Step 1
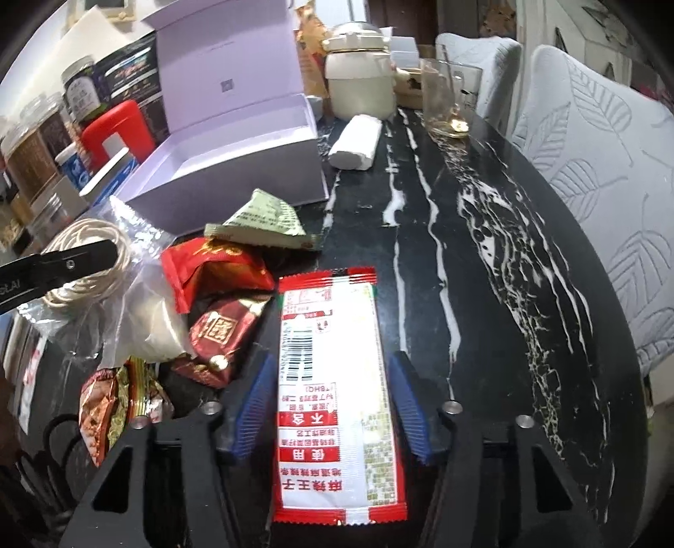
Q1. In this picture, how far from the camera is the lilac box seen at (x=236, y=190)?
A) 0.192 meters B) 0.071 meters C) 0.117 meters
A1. A

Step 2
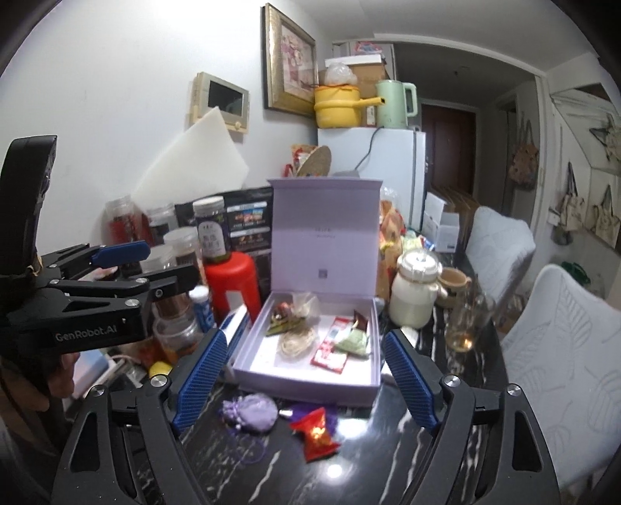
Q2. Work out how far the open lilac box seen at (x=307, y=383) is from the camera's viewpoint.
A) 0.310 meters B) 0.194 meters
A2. A

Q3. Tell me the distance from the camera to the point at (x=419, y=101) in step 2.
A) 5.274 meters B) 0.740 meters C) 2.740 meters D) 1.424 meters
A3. C

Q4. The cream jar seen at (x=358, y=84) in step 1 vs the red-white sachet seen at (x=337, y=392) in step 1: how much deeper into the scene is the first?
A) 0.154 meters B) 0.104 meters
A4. A

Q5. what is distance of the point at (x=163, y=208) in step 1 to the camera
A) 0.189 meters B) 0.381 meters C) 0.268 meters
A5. A

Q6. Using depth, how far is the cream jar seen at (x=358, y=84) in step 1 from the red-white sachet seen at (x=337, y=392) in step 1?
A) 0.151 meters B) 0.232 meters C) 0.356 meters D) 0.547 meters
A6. C

